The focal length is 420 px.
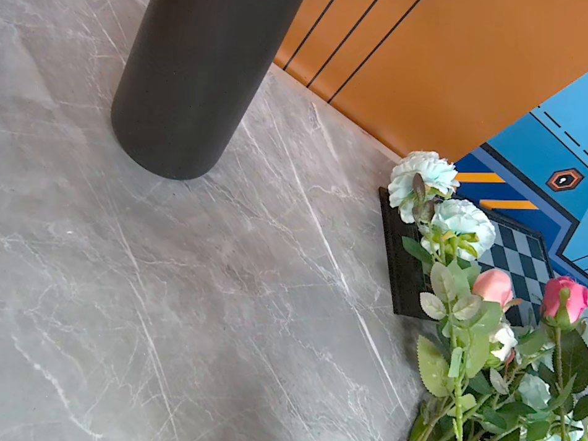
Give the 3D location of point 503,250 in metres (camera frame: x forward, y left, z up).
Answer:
(0.571, -0.293, -0.041)

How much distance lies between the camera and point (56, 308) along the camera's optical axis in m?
0.289

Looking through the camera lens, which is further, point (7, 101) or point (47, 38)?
point (47, 38)

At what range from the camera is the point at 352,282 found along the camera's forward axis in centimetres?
44.6

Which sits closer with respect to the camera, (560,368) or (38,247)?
(38,247)

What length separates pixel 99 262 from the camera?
31.7 centimetres

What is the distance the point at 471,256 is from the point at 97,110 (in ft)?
1.329

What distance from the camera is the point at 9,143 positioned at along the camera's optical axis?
31.9cm

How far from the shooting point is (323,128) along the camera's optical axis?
1.721 feet

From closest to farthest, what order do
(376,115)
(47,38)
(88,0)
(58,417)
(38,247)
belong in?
1. (58,417)
2. (38,247)
3. (47,38)
4. (88,0)
5. (376,115)

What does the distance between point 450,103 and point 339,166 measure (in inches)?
6.76

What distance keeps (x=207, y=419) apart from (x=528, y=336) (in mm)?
396

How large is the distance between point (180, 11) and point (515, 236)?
543 mm

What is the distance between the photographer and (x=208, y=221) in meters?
0.381

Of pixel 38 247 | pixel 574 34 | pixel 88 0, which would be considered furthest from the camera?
pixel 574 34

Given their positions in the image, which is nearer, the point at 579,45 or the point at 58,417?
the point at 58,417

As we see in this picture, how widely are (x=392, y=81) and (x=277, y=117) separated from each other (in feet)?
0.540

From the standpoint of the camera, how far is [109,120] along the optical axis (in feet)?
1.220

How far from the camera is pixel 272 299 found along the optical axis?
0.384 meters

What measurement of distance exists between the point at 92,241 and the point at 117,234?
0.062ft

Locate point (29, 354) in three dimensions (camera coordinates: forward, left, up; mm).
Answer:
(270, 171, -83)

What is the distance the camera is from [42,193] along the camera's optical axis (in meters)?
0.317

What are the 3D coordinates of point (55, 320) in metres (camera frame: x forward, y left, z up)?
(0.286, 0.163, -0.065)
